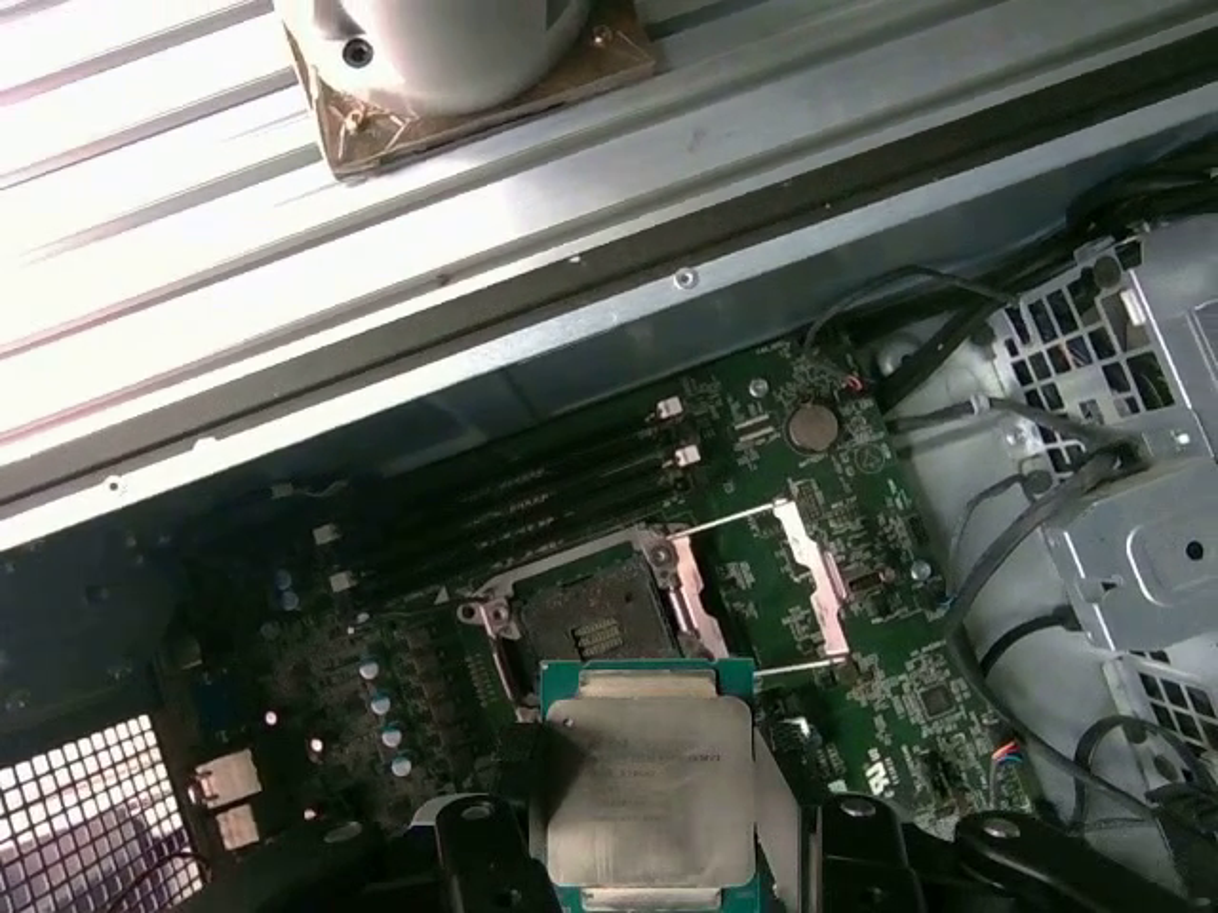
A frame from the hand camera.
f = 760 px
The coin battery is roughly 2.2 centimetres across.
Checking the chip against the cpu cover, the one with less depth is the chip.
